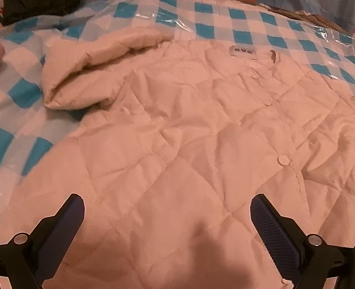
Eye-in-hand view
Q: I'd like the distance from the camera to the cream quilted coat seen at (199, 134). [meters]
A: 0.229 meters
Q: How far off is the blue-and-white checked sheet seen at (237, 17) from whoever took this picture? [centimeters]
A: 51.0 centimeters
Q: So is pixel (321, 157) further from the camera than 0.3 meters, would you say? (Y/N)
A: N
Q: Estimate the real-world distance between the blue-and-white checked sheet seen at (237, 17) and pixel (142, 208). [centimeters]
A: 58.3 centimeters
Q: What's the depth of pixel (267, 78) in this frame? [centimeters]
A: 35.3 centimeters
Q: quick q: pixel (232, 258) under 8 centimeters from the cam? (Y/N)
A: N
